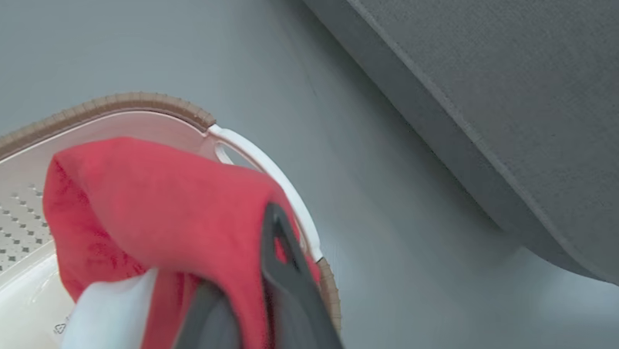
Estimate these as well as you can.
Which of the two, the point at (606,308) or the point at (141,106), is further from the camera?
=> the point at (606,308)
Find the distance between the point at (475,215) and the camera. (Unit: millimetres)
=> about 494 mm
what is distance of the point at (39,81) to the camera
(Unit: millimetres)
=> about 376 mm
